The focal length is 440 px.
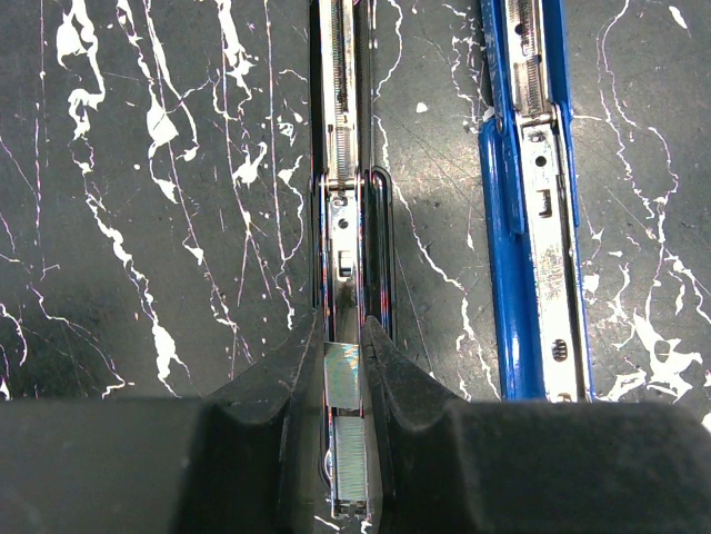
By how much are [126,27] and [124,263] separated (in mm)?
112

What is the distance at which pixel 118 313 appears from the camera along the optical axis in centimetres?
22.1

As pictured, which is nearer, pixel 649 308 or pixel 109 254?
pixel 649 308

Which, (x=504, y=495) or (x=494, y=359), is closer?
(x=504, y=495)

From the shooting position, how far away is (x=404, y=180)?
19.1 cm

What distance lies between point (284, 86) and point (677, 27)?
0.16 meters

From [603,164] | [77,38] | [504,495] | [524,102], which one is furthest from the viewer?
[77,38]

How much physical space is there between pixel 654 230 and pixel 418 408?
0.16 m

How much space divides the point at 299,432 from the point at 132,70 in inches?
7.94

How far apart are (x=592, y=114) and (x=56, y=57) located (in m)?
0.25

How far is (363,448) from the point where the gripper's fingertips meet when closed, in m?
0.06

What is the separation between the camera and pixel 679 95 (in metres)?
0.17

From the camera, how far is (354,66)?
165mm

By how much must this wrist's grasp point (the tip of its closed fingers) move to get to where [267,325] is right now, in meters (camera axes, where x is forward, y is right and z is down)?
(0.060, -0.037, 0.008)

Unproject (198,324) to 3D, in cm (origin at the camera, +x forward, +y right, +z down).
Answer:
(21.5, -7.4, 2.7)

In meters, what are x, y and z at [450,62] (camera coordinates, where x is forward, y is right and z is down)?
(0.182, 0.043, -0.087)

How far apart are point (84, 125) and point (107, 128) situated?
0.01m

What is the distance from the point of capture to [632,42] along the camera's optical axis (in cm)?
17.1

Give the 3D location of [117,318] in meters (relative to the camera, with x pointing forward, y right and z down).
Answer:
(0.221, -0.118, 0.025)

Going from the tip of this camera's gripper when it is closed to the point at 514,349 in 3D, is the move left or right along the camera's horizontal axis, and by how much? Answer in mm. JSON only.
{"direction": "right", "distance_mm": 72}

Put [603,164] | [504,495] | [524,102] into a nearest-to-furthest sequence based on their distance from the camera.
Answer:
[504,495], [524,102], [603,164]

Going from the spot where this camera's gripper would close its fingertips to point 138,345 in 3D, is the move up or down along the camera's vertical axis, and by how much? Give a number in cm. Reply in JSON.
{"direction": "down", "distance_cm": 2.0}

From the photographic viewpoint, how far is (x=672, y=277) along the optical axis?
0.18 meters

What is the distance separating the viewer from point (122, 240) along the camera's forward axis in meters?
0.22

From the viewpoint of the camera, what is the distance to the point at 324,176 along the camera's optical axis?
169 mm

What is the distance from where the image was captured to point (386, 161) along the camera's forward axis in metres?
0.19

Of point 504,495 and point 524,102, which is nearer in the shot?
point 504,495
